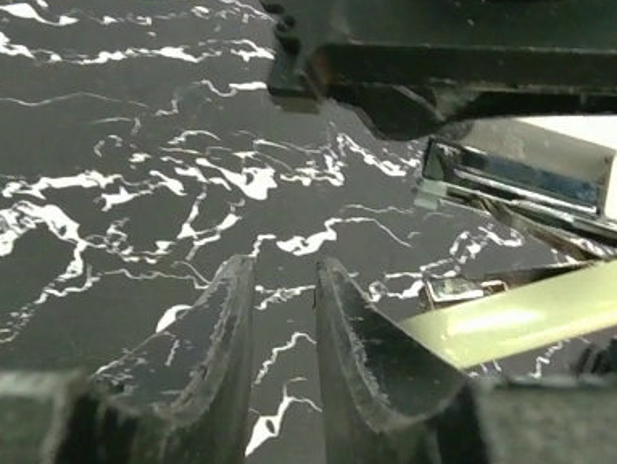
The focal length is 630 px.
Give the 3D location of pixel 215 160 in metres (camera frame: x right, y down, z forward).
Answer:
(-0.061, -0.047, 0.406)

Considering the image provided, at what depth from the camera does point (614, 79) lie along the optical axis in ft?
0.32

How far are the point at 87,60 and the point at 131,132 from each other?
6.4cm

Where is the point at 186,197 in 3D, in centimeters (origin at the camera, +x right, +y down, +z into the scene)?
(-7.3, -2.1, 37.2)

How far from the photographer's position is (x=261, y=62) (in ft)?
1.70

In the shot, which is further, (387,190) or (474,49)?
(387,190)

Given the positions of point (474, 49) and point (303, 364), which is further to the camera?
point (303, 364)

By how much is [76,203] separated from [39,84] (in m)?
0.09

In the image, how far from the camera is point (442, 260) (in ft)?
1.56

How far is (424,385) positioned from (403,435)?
3.2 centimetres

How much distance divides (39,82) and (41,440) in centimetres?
37.5

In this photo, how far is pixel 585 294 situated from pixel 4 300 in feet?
0.75

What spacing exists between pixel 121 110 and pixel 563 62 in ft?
1.09

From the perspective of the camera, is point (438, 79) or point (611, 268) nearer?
point (438, 79)

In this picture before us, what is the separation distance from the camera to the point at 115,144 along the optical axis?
0.37 m

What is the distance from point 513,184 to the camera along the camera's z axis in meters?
0.18

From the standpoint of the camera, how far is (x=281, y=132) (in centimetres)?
46.8

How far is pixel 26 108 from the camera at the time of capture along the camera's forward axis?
1.138 feet

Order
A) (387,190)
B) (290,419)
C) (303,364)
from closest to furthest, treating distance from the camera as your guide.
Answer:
1. (290,419)
2. (303,364)
3. (387,190)

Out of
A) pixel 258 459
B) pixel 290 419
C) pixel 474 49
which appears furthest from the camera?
pixel 290 419

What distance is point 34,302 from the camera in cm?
27.9

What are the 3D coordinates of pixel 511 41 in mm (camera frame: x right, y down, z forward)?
(32, -30, 98)

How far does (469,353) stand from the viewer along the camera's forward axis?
6.55 inches
